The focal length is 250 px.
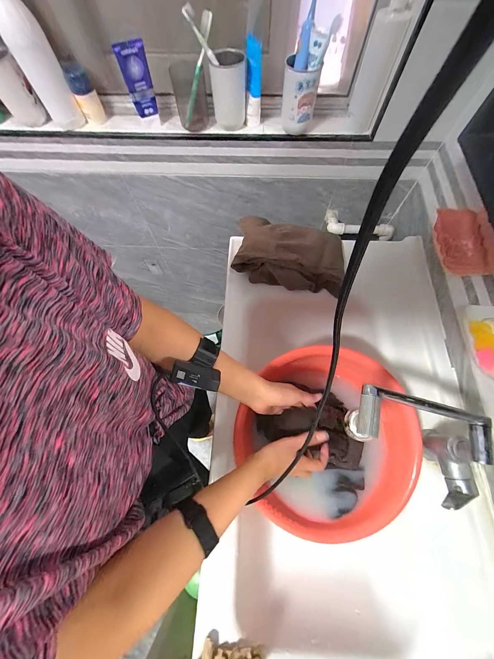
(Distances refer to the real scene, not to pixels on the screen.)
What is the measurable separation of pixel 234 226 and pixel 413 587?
1.026m

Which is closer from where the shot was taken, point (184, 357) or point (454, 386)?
point (184, 357)

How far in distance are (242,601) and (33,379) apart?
630 mm

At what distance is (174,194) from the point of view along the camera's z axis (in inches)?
30.89

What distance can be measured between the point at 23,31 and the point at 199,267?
30.04 inches

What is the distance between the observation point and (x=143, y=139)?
0.662m

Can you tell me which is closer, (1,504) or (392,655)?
(1,504)

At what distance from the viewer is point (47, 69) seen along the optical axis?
1.758ft

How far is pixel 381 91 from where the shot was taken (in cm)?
53.6

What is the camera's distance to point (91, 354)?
24.2 cm

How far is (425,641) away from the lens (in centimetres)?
40.5

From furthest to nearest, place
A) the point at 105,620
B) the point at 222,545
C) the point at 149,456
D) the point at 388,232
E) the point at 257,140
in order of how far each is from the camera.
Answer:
1. the point at 388,232
2. the point at 257,140
3. the point at 222,545
4. the point at 149,456
5. the point at 105,620

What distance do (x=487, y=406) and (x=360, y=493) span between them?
290 millimetres

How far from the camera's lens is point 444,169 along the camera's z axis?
0.657m

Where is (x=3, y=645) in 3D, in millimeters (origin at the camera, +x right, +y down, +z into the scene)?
(-160, 208, 162)

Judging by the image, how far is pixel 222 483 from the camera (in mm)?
364

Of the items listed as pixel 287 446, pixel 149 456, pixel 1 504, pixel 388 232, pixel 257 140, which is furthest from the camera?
pixel 388 232

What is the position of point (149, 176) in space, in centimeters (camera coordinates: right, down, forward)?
(-29.1, -45.6, 73.7)

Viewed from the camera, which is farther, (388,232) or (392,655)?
(388,232)

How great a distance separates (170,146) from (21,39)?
31.0cm

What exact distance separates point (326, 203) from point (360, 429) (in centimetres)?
71.7

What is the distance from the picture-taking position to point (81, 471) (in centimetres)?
23.3

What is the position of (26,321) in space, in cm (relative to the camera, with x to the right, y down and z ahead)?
(-16.8, -0.6, 18.8)
